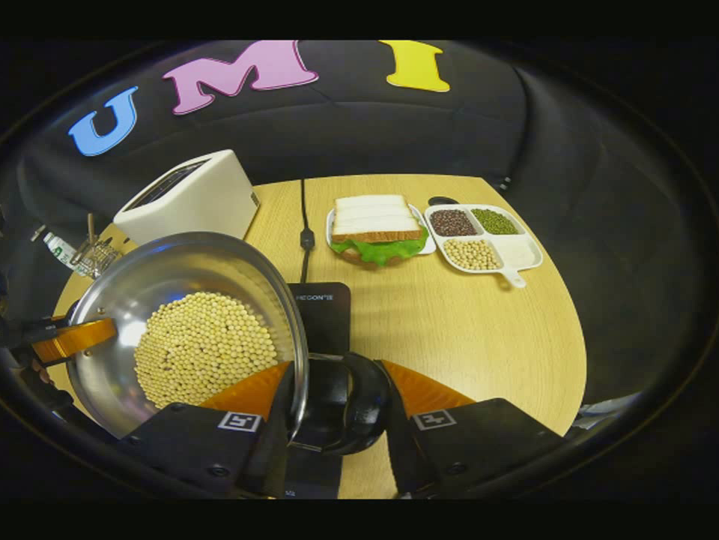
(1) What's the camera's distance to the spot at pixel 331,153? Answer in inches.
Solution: The spot at pixel 331,153 appears at a camera distance of 20.5in.
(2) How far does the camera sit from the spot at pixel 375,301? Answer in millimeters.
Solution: From the lens, the spot at pixel 375,301 is about 237mm away.
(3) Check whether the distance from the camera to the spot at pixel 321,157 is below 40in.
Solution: Yep.
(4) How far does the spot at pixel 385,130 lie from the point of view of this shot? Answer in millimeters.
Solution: From where the picture was taken, the spot at pixel 385,130 is about 465mm away.
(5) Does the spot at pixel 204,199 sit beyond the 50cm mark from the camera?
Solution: Nope.
